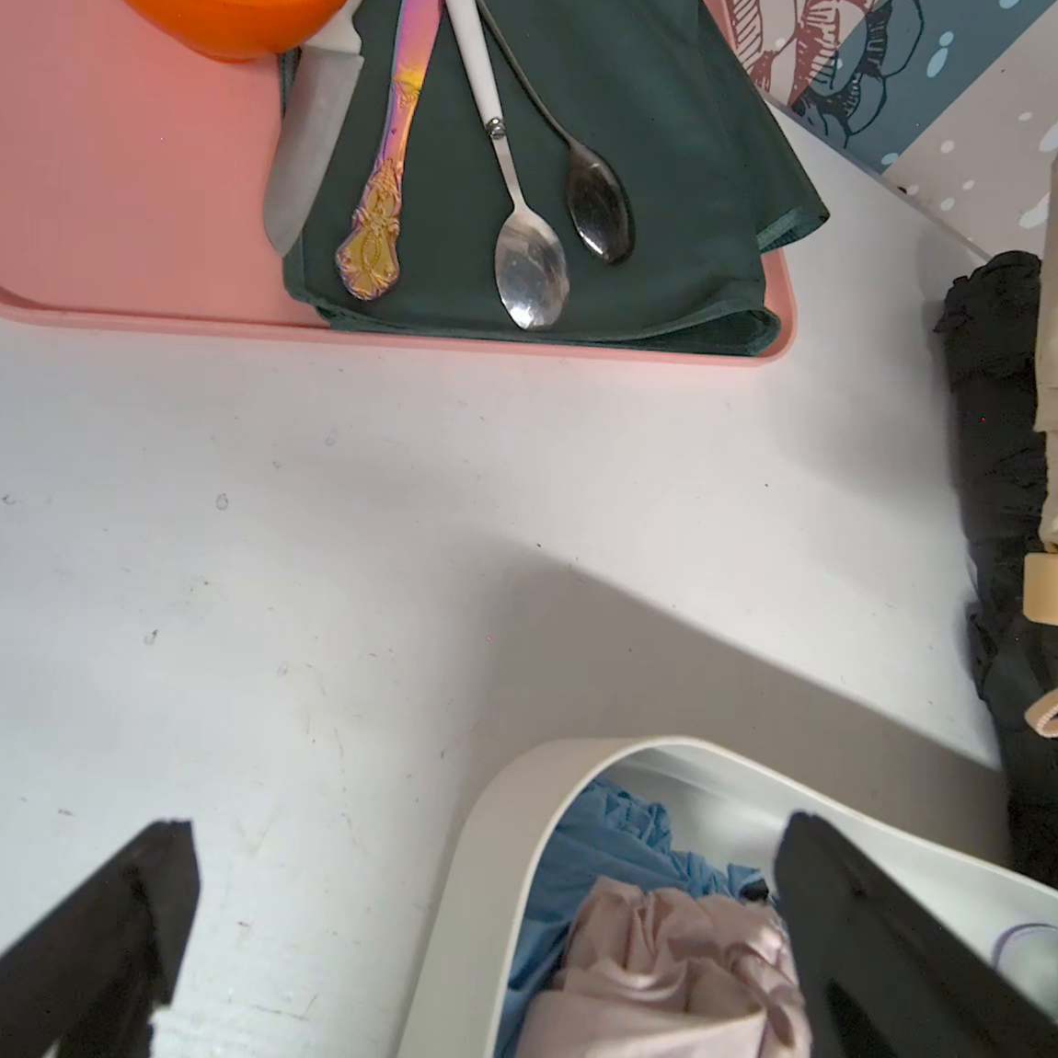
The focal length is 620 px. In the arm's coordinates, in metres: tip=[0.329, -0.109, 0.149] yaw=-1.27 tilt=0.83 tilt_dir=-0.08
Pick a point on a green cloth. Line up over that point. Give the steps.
Green cloth: pixel (606, 25)
Going straight down, the gripper lands at: (343, 757)
Gap right in the image ≈ 0.112 m
Gap up in the image ≈ 0.335 m
Image right, in the arm's axes = (cos(yaw), sin(yaw)) = (cos(-1.27), sin(-1.27)) = (0.296, -0.955)
Image up, in the arm's axes = (-sin(yaw), cos(yaw)) = (0.955, 0.296)
Move = gap right × image right + gap up × image up = 0.112 × (0.296, -0.955) + 0.335 × (0.955, 0.296) = (0.353, -0.008) m
Target = tip + move = (0.329, -0.109) + (0.353, -0.008) = (0.682, -0.117) m
Distance to move = √(0.353² + (-0.008)²) = 0.353 m
Lined up to begin with (within 0.02 m)? 0.353 ≥ 0.02, so no
